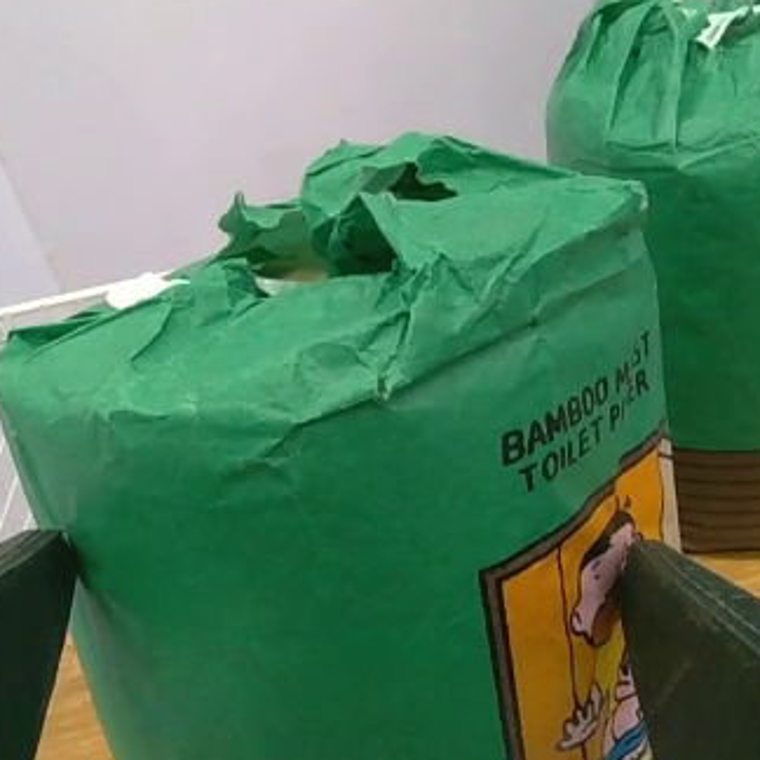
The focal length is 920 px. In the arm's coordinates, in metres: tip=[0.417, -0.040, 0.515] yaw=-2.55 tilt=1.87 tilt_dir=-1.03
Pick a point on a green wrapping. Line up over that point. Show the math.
Green wrapping: at (355, 496)
Where the gripper would land: (344, 565)
Gap right in the picture: about 0.008 m
Gap up in the picture: about -0.022 m, ignoring height (the point only appears above the landing spot because of the viewpoint)
Picture right, in the arm's axes = (cos(yaw), sin(yaw)) = (cos(-2.55), sin(-2.55)) = (-0.830, -0.558)
Picture up, in the arm's axes = (-sin(yaw), cos(yaw)) = (0.558, -0.830)
Move = gap right * picture right + gap up * picture up = 0.008 * (-0.830, -0.558) + (-0.022) * (0.558, -0.830) = (-0.019, 0.014) m
Goal = tip + move = (0.417, -0.040) + (-0.019, 0.014) = (0.398, -0.026) m
Distance to move = sqrt((-0.019)^2 + 0.014^2) = 0.024 m
Lined up already (within 0.02 m)? 0.024 >= 0.02, so no
